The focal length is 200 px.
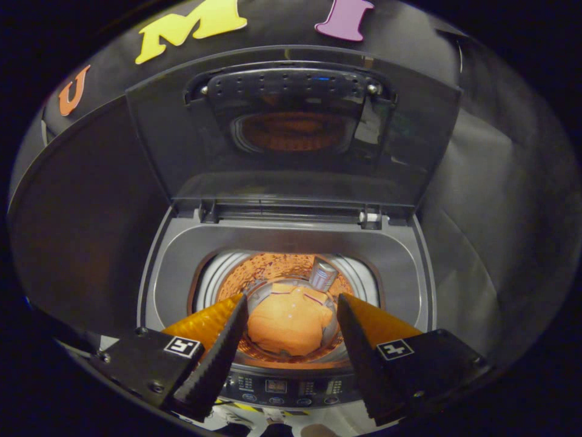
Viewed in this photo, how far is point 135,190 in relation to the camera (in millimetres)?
243

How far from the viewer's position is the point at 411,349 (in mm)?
56

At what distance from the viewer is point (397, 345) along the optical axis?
0.206ft

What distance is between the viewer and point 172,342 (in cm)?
6.2

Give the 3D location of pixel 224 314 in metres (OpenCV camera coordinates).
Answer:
(-0.044, 0.071, 0.110)

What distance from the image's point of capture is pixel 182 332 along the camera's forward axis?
0.262 feet

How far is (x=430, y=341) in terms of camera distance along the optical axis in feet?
0.193

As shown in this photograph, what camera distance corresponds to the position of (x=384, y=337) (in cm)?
7.7

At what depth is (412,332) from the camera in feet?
0.255

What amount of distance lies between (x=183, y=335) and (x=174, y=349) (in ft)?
0.069

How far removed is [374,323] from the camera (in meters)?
0.094

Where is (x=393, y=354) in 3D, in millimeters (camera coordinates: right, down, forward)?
(43, 66, 57)

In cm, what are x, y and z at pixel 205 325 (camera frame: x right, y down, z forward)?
(-5.2, 7.1, 9.4)
